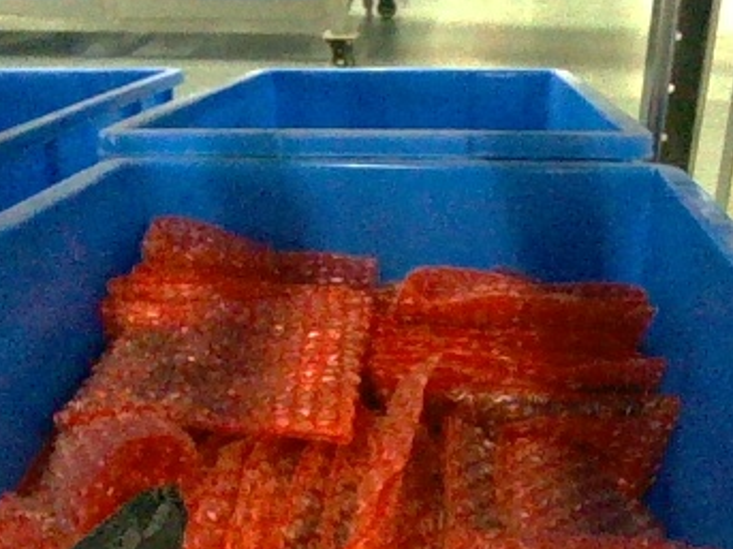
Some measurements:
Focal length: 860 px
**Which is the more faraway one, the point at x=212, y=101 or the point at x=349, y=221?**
point at x=212, y=101

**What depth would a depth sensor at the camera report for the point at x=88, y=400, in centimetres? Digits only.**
40.9

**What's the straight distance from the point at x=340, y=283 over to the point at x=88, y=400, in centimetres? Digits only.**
15.2

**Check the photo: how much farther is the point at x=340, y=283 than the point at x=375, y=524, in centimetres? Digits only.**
18.9

